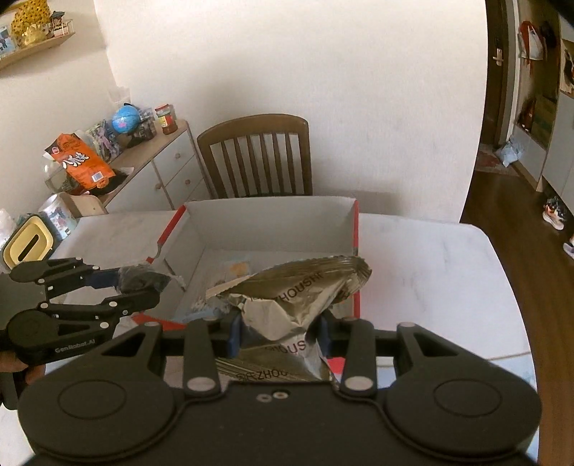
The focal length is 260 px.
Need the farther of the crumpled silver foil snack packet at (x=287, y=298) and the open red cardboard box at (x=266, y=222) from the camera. The open red cardboard box.
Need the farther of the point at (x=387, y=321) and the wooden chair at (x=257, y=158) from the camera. The wooden chair at (x=257, y=158).
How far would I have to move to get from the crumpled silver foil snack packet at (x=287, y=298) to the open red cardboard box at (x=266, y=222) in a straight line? 30.3 cm.
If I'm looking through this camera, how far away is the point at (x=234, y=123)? 98.1 cm.
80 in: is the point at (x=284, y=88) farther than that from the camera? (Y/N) N.
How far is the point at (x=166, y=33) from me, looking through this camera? 77.5 cm.
